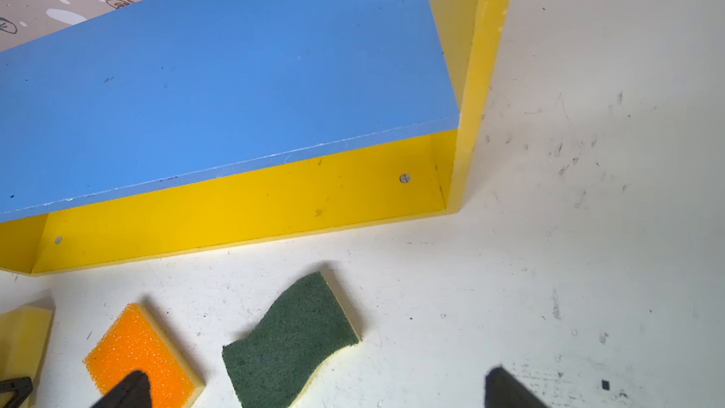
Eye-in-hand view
If the robot grabbed the green sponge at x=273, y=361 when it meant to grab the yellow sponge at x=13, y=334, did it err to the right or left?
right
To push the yellow sponge at x=13, y=334 closer to the green sponge at x=273, y=361, which way in the camera image should the gripper shove it, right or left?
right
